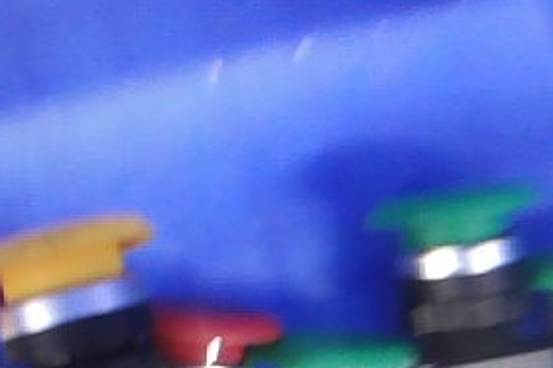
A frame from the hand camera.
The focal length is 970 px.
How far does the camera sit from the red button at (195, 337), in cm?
19.8
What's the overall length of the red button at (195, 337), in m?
0.024
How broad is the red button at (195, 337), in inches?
0.4
